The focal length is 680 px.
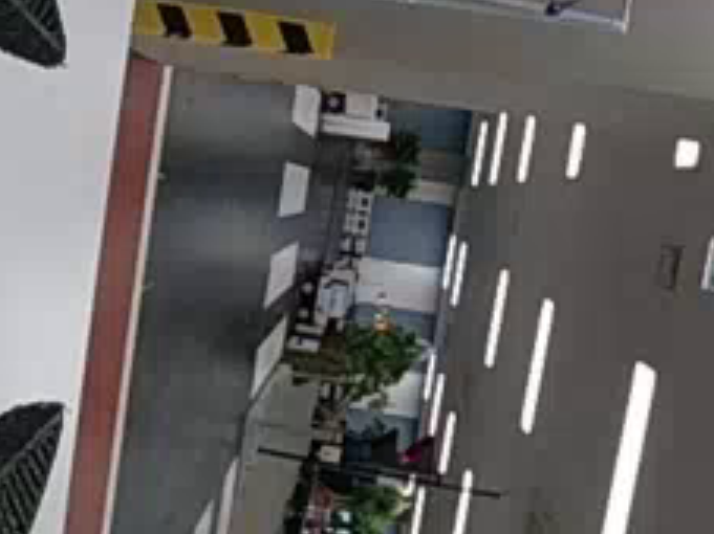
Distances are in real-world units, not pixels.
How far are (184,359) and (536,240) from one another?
4475 mm

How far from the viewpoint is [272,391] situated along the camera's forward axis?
7640 mm

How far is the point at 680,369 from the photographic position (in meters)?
3.643

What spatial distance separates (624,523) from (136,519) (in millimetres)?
2738

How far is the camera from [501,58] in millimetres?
1966

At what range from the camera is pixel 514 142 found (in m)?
9.123

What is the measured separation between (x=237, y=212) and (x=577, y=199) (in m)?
3.046

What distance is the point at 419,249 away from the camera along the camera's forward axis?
1157.3 centimetres

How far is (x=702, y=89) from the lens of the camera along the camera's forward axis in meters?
1.936

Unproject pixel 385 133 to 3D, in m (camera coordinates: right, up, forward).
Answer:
(0.365, 1.767, 8.941)

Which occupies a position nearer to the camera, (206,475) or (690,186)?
(690,186)

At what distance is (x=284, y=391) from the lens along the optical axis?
8.343 metres

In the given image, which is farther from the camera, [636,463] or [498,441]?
[498,441]

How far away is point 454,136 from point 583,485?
7566 millimetres

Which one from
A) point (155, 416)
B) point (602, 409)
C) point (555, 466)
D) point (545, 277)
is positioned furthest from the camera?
point (545, 277)

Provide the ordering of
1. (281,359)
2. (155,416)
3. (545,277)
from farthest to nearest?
(281,359) → (545,277) → (155,416)

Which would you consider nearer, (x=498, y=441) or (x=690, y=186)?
(x=690, y=186)

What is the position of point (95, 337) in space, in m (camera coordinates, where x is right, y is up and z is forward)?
(-1.059, -0.286, 2.738)

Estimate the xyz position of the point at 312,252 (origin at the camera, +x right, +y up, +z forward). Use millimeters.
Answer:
(-658, 214, 10046)

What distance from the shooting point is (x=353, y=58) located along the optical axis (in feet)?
6.663

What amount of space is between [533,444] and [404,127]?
659.6cm

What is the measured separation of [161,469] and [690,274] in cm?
316.6

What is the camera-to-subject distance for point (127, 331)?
306.0 centimetres
